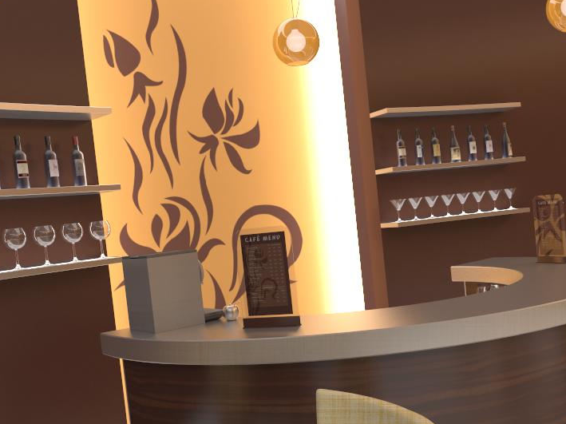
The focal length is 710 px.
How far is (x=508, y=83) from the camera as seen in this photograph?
601 centimetres

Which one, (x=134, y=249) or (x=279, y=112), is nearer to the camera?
(x=134, y=249)

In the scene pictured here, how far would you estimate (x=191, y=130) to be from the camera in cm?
560

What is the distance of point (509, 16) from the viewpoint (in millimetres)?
6027

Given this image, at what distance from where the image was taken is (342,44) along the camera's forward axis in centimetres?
702

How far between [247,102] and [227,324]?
3079 mm

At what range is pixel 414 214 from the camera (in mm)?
5698

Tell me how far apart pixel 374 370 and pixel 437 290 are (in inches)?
128

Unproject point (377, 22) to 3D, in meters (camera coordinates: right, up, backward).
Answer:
(0.75, 1.49, -5.64)

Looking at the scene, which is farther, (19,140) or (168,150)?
(168,150)

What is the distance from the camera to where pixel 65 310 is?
13.7 feet

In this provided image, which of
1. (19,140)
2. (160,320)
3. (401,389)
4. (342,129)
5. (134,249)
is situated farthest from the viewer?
(342,129)

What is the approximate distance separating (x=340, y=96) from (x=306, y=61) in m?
1.91

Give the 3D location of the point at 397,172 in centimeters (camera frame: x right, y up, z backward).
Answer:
(90, 31, -550)

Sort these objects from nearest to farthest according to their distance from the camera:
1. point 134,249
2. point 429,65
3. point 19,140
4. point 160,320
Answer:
point 160,320, point 19,140, point 134,249, point 429,65

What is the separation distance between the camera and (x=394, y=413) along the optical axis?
1924 mm

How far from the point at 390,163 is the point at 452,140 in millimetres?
547

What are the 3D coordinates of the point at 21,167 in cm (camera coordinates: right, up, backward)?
(-140, 24, -391)

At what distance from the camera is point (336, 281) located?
624 cm

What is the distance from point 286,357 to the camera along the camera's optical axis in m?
2.64

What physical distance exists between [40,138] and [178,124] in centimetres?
151

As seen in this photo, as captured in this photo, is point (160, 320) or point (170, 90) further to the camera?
point (170, 90)

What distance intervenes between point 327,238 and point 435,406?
11.9ft
